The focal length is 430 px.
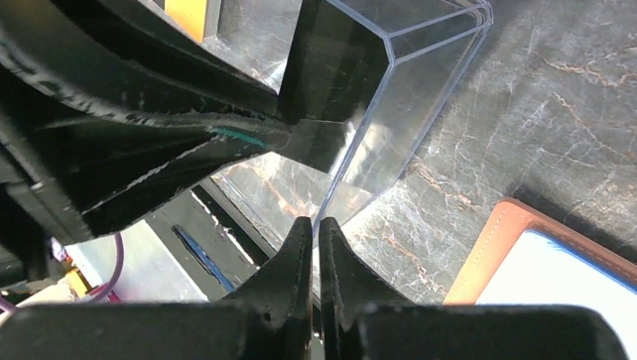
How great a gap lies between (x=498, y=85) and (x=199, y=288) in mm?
349

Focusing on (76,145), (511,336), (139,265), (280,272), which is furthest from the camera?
(139,265)

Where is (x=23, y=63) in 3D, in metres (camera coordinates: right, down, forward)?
(-0.048, -0.019, 0.069)

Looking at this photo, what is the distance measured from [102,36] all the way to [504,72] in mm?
124

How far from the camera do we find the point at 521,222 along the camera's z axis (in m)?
0.155

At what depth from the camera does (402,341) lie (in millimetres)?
32

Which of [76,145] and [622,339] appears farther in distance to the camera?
[622,339]

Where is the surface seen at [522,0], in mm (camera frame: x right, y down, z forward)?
(64, -56, 132)

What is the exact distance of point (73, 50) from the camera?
3.30 inches

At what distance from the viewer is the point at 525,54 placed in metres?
0.138

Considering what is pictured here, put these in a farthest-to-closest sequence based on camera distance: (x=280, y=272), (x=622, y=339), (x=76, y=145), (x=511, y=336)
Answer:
(x=622, y=339), (x=76, y=145), (x=280, y=272), (x=511, y=336)

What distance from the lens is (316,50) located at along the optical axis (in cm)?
13.7

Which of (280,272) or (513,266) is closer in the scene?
(280,272)

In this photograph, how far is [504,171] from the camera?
0.159 m

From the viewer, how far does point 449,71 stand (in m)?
0.148

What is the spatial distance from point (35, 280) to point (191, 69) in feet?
0.246

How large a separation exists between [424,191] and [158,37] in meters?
0.124

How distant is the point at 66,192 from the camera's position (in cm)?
11.2

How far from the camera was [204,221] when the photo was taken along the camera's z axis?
0.356 meters

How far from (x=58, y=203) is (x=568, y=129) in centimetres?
15.3

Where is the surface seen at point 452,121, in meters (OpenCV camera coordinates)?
(0.052, -0.023, 0.165)

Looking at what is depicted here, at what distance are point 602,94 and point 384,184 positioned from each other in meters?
0.090

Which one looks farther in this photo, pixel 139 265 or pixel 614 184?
pixel 139 265
